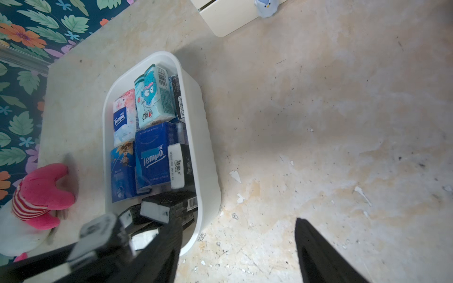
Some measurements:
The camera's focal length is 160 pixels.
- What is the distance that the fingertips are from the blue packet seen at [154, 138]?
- 16 cm
